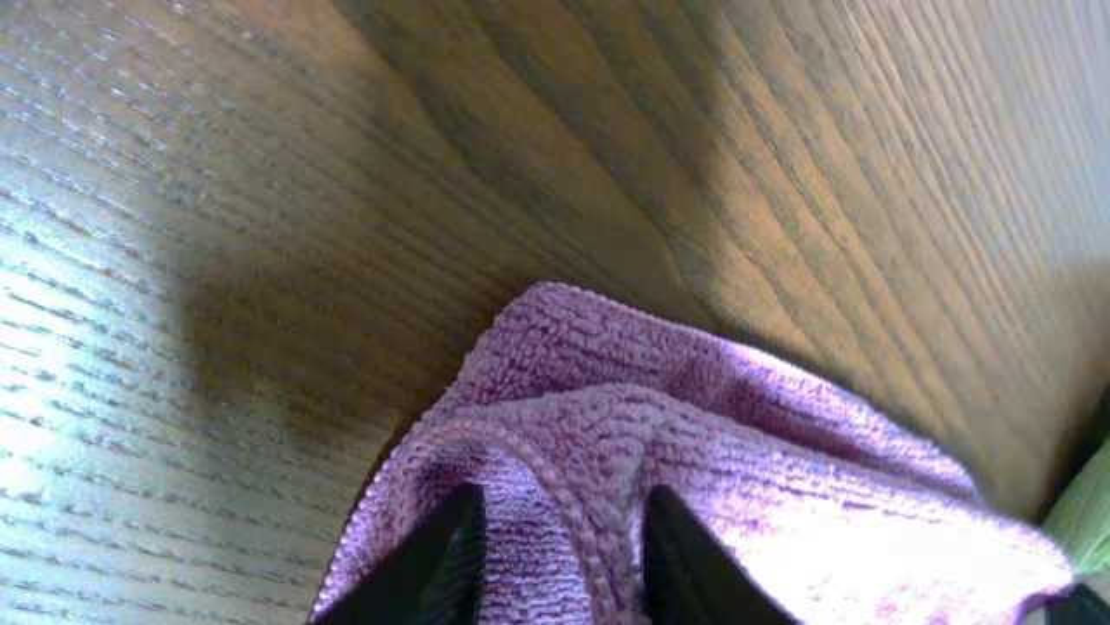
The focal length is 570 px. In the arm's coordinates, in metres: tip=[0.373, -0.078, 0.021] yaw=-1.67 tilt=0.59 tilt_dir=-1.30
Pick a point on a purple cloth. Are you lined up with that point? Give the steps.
Purple cloth: pixel (602, 405)
Going straight down, the gripper lands at: (554, 511)
Error right in the image ≈ 0.014 m
Error up in the image ≈ 0.014 m
Image right, in the arm's axes = (cos(yaw), sin(yaw)) = (cos(-1.67), sin(-1.67)) = (-0.099, -0.995)
Image up, in the arm's axes = (-sin(yaw), cos(yaw)) = (0.995, -0.099)
Move = error right × image right + error up × image up = 0.014 × (-0.099, -0.995) + 0.014 × (0.995, -0.099) = (0.013, -0.015) m
New position = tip + move = (0.373, -0.078) + (0.013, -0.015) = (0.386, -0.093) m
Length of the move = √(0.013² + (-0.015)²) = 0.01985 m
Lined up (within 0.02 m)? 0.01985 < 0.02, so yes
